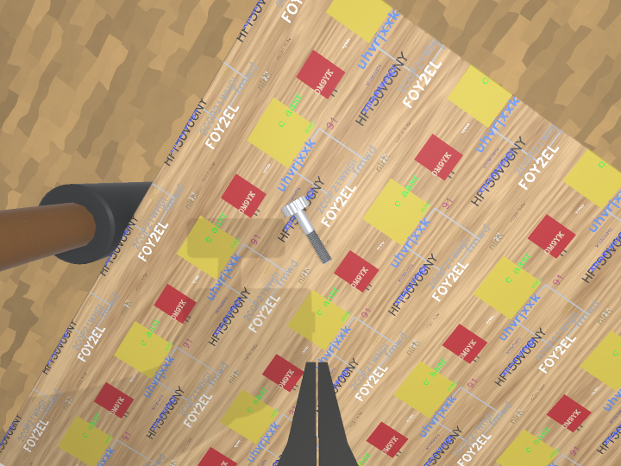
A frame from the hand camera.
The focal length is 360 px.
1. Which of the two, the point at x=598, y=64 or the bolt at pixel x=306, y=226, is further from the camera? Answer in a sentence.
Between the point at x=598, y=64 and the bolt at pixel x=306, y=226, the one lying at greater depth is the point at x=598, y=64.
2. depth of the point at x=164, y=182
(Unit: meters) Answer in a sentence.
Looking through the camera, the point at x=164, y=182 is about 0.401 m away.
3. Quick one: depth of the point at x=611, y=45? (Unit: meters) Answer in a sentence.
The point at x=611, y=45 lies at roughly 1.204 m from the camera.
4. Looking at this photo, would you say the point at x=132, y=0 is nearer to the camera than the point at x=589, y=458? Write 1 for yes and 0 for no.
0
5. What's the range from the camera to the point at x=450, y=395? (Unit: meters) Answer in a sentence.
The camera is separated from the point at x=450, y=395 by 0.427 m.
